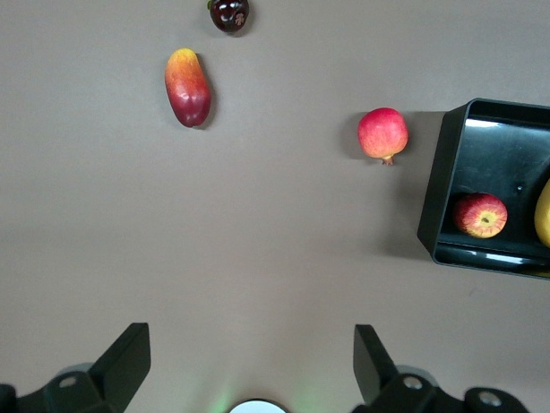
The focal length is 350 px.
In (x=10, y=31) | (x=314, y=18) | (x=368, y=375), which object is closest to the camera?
(x=368, y=375)

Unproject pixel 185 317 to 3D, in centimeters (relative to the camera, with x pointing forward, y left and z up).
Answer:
(67.6, 17.5, -21.8)

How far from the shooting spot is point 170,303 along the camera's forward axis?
0.672 meters

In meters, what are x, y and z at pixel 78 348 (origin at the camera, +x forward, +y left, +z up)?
(0.707, 0.407, -0.293)

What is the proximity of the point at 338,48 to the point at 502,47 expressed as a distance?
257 millimetres

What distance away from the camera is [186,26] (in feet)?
1.881

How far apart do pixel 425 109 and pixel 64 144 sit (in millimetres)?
636

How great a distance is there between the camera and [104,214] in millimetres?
646

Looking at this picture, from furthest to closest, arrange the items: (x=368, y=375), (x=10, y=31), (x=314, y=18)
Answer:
(x=10, y=31)
(x=314, y=18)
(x=368, y=375)

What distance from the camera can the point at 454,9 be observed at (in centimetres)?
54.1

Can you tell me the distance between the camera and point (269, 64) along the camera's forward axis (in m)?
0.575

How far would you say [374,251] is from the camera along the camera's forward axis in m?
0.624

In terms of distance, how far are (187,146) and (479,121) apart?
493 mm

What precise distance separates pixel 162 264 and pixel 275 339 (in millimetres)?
262

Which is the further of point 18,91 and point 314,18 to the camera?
point 18,91

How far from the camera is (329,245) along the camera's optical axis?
627 millimetres

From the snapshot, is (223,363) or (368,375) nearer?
(368,375)

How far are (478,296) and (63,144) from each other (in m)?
0.804

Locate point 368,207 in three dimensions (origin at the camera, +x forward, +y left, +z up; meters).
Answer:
(0.610, -0.164, -0.002)

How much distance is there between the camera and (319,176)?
60.5 centimetres

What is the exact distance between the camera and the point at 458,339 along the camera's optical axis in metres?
0.645

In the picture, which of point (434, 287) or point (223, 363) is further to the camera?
point (223, 363)

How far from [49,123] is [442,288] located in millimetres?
772
